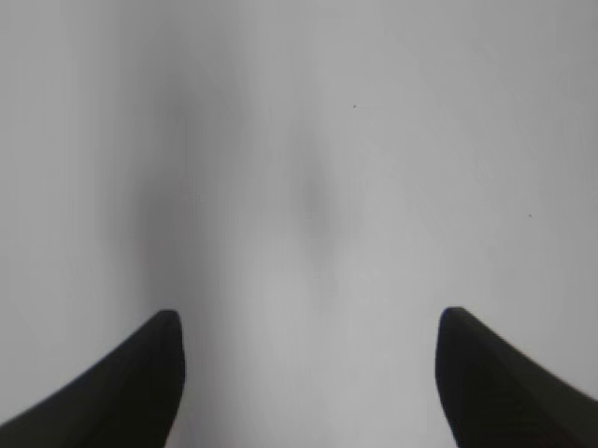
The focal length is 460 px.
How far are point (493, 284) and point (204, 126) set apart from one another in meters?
0.216

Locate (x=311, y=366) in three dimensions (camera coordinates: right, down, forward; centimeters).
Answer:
(0.8, 10.4, 30.5)

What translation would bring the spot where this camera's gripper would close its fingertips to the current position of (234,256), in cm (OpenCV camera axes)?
(-4.5, -0.4, 18.5)

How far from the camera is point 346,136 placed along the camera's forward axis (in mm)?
301

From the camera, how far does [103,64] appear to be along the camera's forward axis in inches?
11.97

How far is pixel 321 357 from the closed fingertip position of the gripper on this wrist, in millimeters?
195

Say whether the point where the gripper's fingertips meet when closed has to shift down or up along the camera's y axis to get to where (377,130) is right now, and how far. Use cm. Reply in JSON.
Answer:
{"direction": "up", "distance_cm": 8.7}

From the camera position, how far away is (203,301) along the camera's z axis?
30.6 cm

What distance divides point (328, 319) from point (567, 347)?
0.155 metres

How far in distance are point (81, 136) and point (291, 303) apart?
17.7cm

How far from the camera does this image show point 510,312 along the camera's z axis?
301 millimetres

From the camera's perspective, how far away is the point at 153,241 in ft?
1.004

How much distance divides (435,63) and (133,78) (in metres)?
0.197

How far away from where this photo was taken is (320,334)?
0.304 meters

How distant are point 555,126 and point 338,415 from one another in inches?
9.23

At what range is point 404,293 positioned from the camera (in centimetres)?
30.2

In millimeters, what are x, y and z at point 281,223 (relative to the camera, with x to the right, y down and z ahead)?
(-11, 10, 303)

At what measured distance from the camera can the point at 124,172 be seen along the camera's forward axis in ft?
1.002

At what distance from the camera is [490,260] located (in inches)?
11.82

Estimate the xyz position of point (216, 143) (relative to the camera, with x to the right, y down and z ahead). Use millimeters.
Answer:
(-55, -43, 303)

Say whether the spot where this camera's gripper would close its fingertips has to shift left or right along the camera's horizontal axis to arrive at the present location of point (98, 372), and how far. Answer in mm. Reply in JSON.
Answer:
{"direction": "left", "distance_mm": 41}

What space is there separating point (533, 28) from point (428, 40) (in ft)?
0.218
